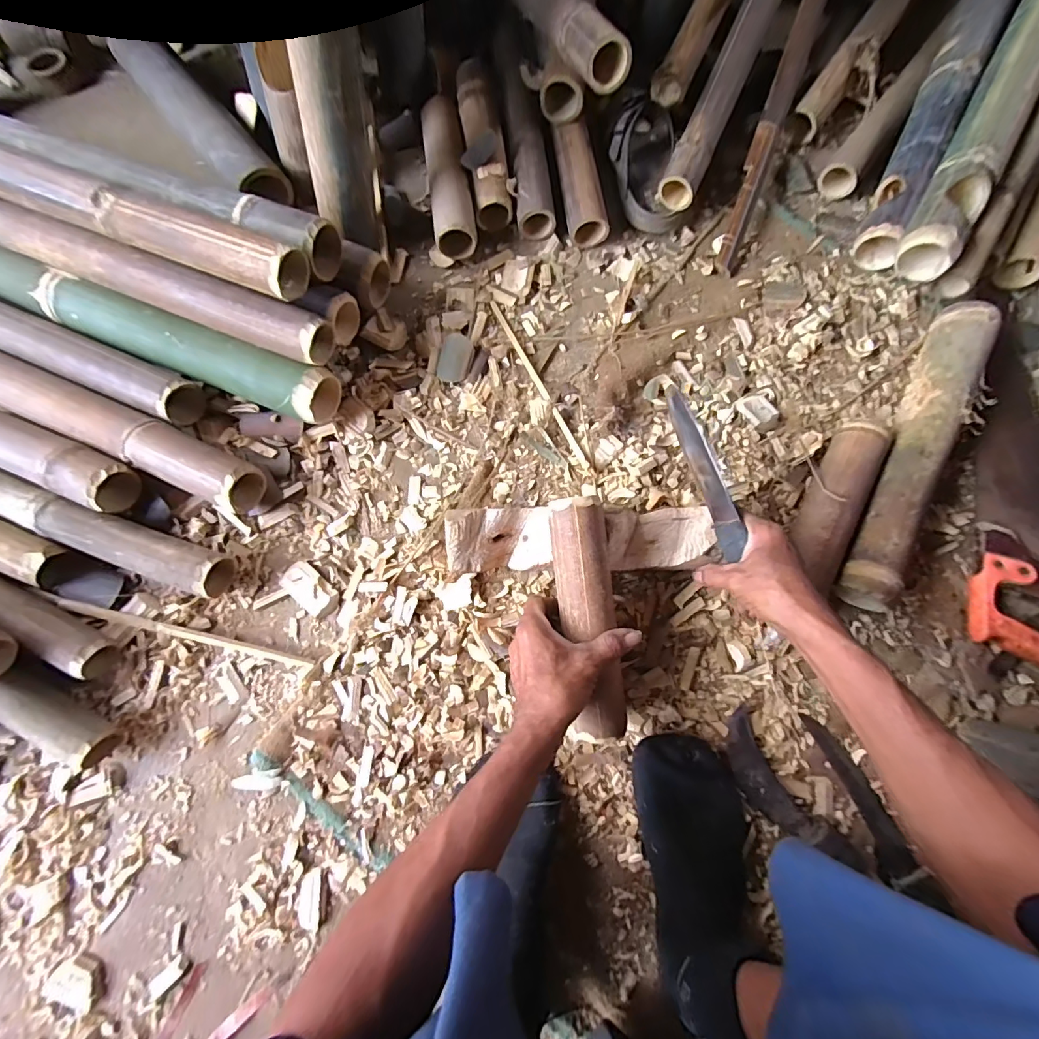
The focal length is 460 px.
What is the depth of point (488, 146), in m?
0.64
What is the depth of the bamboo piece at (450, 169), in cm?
65.7
